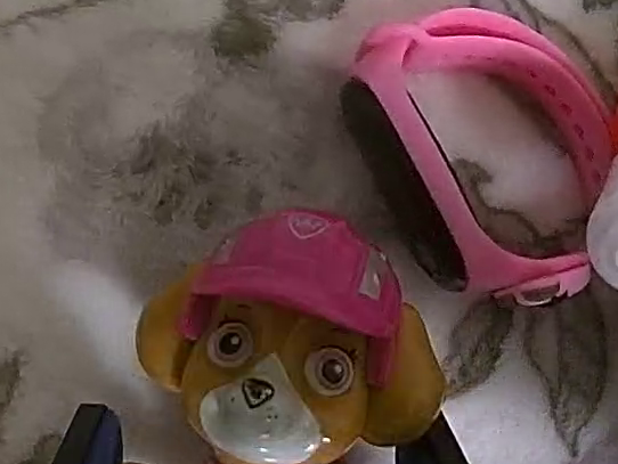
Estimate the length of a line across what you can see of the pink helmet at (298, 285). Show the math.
Real span: about 2.8 cm
Edge pixels: (206, 263), (401, 310)
Span in the image = sqrt((401 - 206)^2 + (310 - 263)^2) = 201 px
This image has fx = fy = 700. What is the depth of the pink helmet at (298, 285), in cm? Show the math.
Depth = focal length * real span / span in the image = 700 * 2.8 / 201 = 9.8 cm
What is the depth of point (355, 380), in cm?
9.7
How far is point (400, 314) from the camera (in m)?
0.100
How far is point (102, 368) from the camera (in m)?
0.131
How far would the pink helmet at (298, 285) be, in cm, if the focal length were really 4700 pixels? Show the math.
Depth = focal length * real span / span in the image = 4700 * 2.8 / 201 = 65.5 cm
